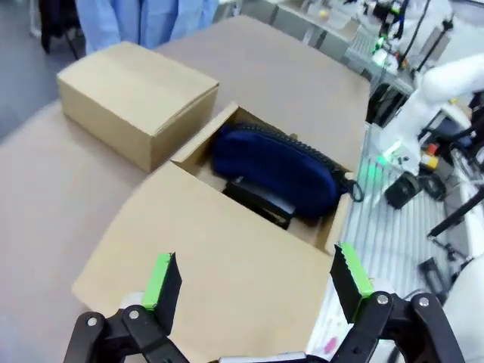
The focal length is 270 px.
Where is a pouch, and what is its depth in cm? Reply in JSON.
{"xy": [276, 169], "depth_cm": 40.5}
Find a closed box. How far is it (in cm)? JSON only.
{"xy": [137, 97], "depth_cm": 38.8}
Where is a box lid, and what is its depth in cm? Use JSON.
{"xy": [220, 265], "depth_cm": 28.3}
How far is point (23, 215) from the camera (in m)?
0.316
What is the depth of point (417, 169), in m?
0.871
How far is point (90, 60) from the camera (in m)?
0.412
